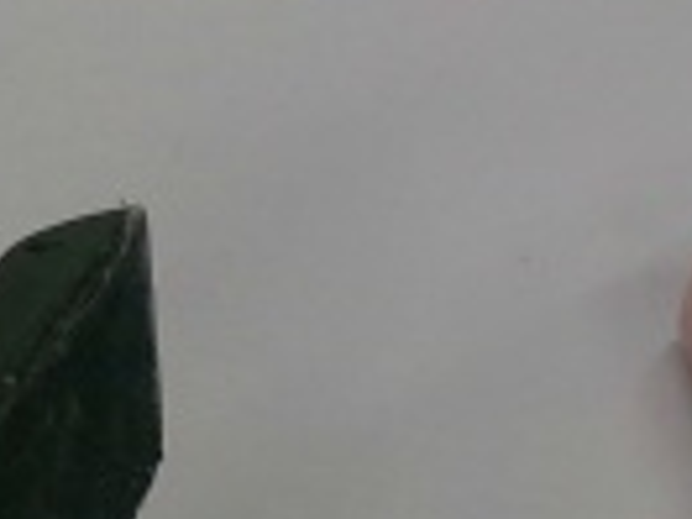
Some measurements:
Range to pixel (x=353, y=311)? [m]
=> approximately 0.232 meters
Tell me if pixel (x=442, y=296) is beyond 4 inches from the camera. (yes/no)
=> yes
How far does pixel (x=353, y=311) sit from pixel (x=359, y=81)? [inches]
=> approximately 2.6 inches
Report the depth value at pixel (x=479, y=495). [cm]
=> approximately 20.7 centimeters
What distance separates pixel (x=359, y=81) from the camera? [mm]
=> approximately 271 millimeters
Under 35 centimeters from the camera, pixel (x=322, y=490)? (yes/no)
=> yes
